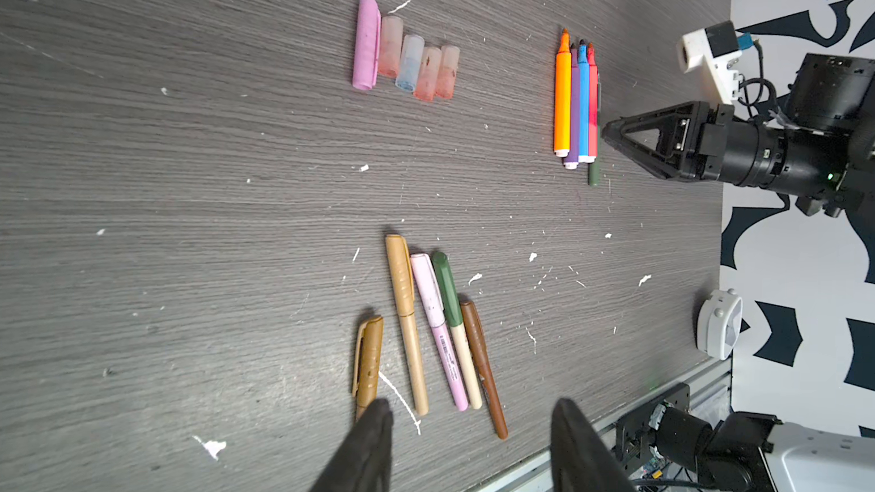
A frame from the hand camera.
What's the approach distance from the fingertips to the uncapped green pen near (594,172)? About 34.9 centimeters.
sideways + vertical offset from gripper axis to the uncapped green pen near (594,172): 15.2 centimeters to the right, 7.8 centimeters down.
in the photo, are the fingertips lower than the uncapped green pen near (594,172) Yes.
